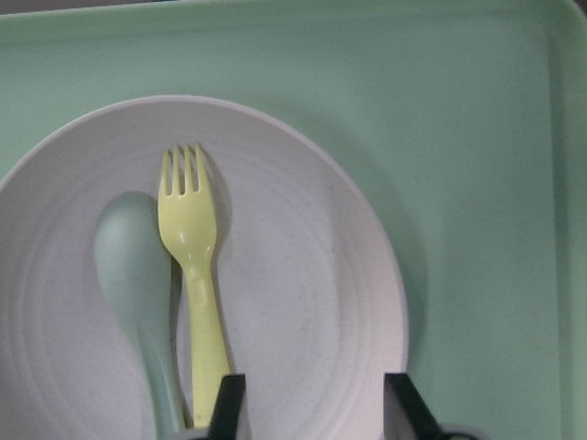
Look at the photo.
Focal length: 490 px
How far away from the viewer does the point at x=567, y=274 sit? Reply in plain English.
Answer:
8.7 inches from the camera.
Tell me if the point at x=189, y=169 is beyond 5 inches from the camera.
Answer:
Yes.
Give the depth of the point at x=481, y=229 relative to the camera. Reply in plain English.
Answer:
Its depth is about 8.9 inches.
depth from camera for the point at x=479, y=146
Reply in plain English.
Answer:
Looks like 8.9 inches.
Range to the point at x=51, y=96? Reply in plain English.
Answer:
About 9.4 inches from the camera.
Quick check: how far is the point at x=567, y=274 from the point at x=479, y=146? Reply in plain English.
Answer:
That's roughly 2.7 inches.
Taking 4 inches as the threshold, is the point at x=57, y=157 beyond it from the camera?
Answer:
Yes.
